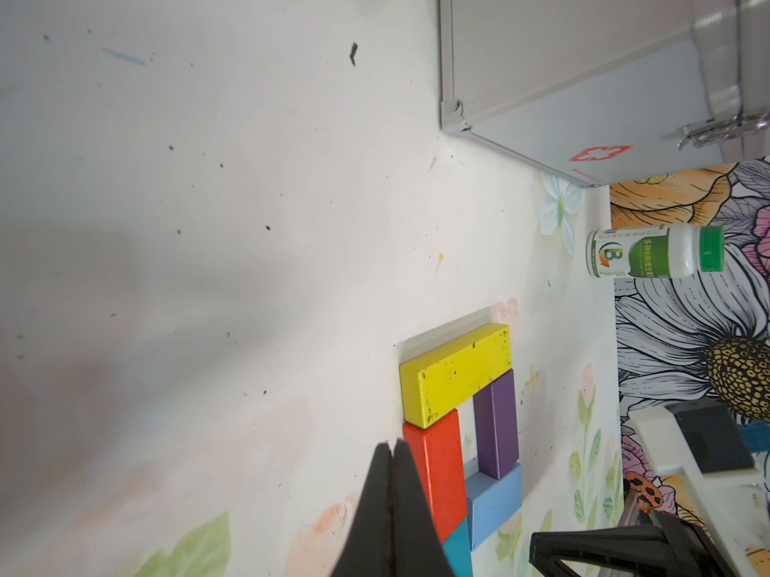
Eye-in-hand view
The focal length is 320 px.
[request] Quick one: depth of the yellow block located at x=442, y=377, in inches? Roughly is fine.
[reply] 7 in.
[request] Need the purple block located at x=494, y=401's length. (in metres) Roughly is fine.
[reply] 0.06 m.
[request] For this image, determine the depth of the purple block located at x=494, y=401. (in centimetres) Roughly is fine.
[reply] 20 cm.
